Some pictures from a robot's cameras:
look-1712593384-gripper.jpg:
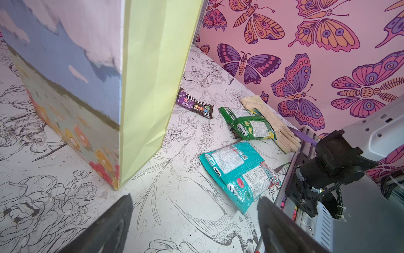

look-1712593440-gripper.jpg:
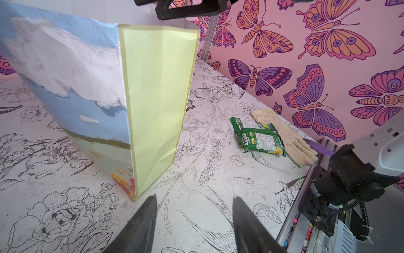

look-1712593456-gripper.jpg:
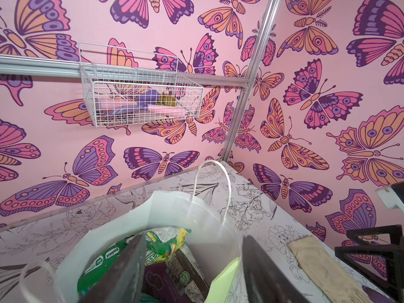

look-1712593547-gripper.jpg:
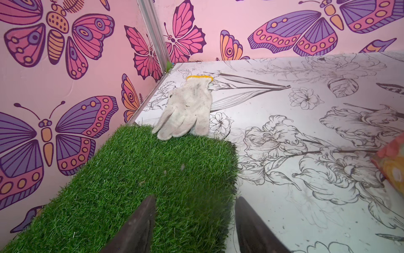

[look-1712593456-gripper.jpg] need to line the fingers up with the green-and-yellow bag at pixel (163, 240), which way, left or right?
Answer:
Left
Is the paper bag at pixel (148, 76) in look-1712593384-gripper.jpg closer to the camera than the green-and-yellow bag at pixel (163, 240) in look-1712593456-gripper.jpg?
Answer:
Yes
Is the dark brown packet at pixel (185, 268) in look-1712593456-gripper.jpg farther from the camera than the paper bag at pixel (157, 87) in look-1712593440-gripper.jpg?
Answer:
Yes
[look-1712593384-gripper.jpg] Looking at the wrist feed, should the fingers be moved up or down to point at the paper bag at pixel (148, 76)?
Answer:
Up
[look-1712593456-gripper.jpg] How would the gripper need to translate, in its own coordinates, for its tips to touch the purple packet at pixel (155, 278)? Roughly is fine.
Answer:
Left by 72 millimeters, down by 252 millimeters, forward by 115 millimeters
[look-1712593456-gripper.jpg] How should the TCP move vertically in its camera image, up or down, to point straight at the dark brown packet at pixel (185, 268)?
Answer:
Down
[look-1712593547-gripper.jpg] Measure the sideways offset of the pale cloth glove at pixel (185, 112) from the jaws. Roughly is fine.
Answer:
Left by 22 millimeters
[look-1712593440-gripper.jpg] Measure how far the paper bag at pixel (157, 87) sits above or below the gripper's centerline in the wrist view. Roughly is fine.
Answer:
Up by 48 millimeters
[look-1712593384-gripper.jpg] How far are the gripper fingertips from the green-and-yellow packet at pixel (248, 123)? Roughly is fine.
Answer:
362 millimeters
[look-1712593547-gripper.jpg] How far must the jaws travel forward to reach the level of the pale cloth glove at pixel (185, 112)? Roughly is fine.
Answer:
237 millimeters
